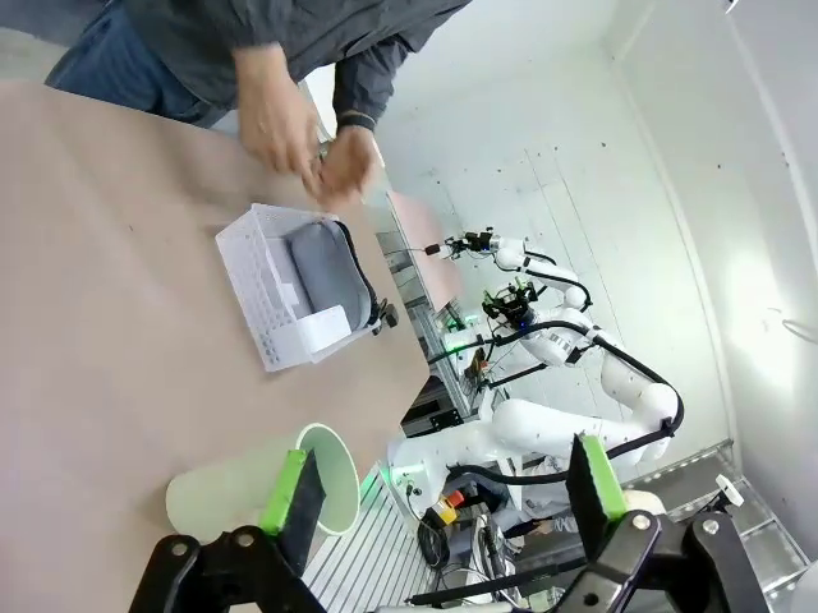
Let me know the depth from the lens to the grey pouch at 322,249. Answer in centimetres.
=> Approximately 73.0 centimetres.
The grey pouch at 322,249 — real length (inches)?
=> Approximately 7.3 inches.
